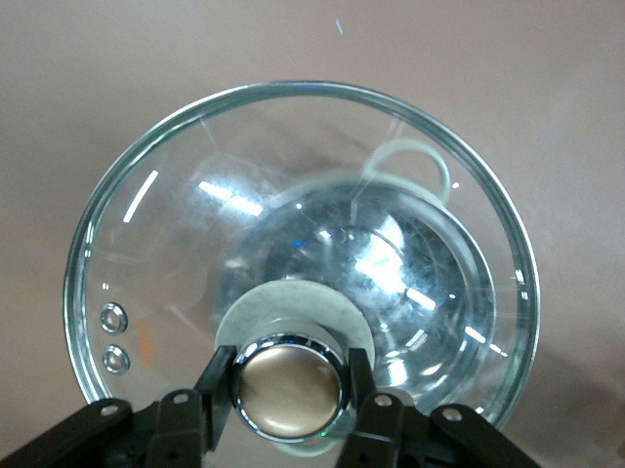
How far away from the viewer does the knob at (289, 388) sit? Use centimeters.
Roughly 13.3 cm.

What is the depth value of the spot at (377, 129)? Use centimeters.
About 38.8 cm.

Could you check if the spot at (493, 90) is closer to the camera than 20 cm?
no

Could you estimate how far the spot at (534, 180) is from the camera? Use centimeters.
41.7 cm or so.

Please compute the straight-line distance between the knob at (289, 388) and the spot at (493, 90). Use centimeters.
About 39.3 cm, straight-line.

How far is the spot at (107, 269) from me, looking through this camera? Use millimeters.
189 mm from the camera.

